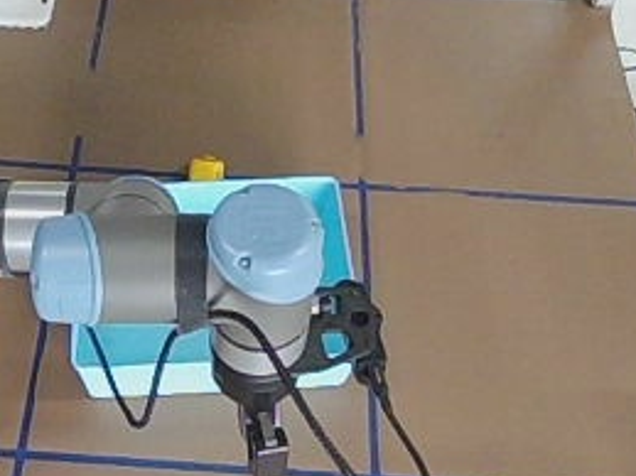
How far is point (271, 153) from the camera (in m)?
1.27
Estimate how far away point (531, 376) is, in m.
1.08
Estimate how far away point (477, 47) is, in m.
1.39
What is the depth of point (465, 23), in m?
1.42
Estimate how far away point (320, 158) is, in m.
1.26
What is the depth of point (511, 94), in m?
1.34
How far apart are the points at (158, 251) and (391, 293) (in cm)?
62.1
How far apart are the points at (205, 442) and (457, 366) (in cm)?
31.8
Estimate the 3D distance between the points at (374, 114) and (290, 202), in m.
0.76
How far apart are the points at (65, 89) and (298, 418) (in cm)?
59.6
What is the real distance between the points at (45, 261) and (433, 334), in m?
0.66
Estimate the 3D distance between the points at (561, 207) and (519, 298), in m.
0.16
